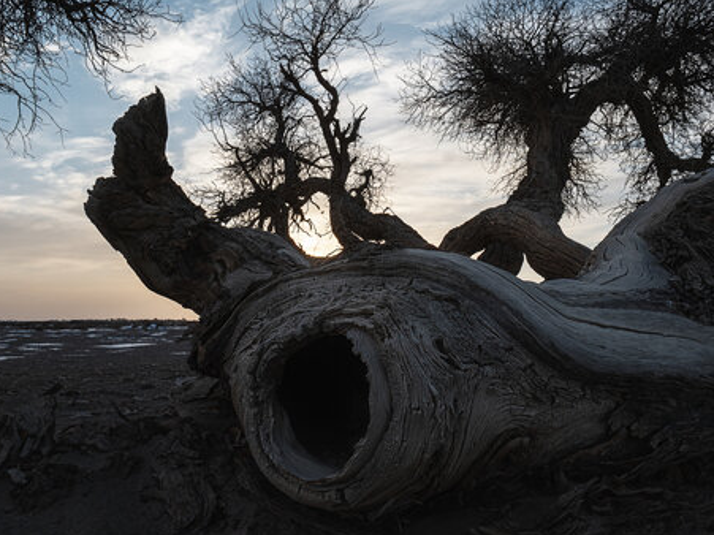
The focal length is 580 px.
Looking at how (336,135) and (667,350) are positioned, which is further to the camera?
(336,135)

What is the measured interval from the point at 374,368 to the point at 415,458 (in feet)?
1.42

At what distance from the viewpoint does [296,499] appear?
2.71 m

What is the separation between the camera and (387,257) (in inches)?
128

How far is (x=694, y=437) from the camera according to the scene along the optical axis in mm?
2972

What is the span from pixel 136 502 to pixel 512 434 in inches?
76.3

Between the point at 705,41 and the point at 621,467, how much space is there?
32.6ft

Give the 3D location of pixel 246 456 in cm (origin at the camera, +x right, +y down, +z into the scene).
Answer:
(-62, 106, 319)

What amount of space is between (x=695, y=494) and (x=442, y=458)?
124 centimetres

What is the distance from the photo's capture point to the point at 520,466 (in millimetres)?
2791

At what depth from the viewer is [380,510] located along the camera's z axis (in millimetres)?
2597

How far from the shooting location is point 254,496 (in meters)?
2.94

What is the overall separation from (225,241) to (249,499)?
2.22 m

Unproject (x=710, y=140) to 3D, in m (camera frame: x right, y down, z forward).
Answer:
(6.57, -2.37, 11.02)

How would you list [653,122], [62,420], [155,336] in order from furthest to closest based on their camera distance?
[155,336] → [653,122] → [62,420]

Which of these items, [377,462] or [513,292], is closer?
[377,462]

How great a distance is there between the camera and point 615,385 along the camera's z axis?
2992 millimetres

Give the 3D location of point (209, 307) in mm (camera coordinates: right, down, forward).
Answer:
(-986, 270, 3806)

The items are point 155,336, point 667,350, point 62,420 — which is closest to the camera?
point 667,350

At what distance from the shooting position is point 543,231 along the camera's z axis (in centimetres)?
803

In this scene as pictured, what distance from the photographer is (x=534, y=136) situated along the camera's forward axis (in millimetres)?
10228

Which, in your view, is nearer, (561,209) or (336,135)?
(561,209)

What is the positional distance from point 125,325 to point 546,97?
14.1m
